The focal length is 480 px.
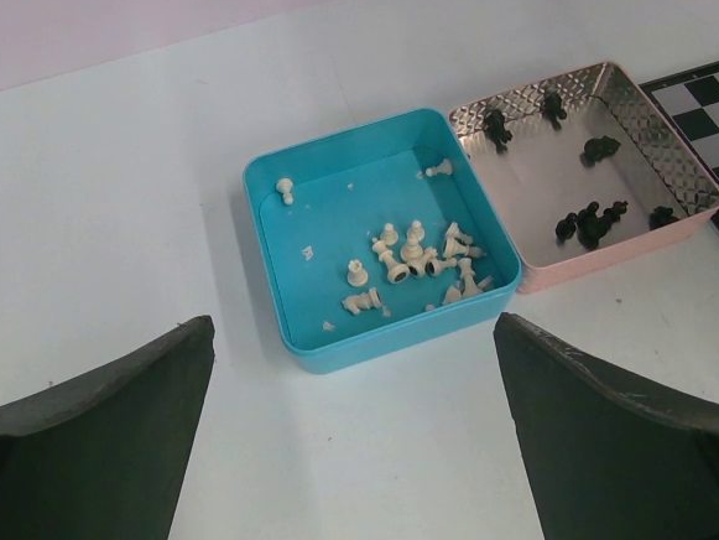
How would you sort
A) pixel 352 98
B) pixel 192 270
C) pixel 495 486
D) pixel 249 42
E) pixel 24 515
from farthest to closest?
pixel 249 42 > pixel 352 98 > pixel 192 270 > pixel 495 486 > pixel 24 515

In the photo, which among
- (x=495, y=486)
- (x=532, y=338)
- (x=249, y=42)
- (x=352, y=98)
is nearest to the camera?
(x=532, y=338)

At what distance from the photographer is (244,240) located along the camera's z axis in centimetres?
44.8

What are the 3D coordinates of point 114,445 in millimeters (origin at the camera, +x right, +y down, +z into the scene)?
(-46, 33, 90)

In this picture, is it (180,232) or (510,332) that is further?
(180,232)

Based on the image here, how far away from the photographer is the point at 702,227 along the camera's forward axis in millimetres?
411

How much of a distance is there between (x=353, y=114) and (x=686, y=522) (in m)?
0.480

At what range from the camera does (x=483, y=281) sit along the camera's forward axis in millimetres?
394

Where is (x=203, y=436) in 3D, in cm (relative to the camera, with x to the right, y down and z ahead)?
(-12.1, 12.9, 37.5)

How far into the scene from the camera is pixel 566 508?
4.00 inches

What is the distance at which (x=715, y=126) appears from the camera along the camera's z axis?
435 millimetres

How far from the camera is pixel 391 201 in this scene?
447 mm

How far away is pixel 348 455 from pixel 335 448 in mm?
10

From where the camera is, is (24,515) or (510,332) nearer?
(24,515)

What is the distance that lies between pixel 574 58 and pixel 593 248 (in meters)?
0.228

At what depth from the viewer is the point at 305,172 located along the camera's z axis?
1.483ft

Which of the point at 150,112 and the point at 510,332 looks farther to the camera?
the point at 150,112

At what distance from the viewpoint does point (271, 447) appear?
36.6 cm

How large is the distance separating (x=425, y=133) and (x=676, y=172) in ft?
0.717

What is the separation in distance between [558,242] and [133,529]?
1.284 ft

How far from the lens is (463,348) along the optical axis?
1.263ft

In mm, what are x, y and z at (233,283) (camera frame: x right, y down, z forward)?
(-112, 11, 430)

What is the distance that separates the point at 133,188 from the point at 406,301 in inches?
11.84
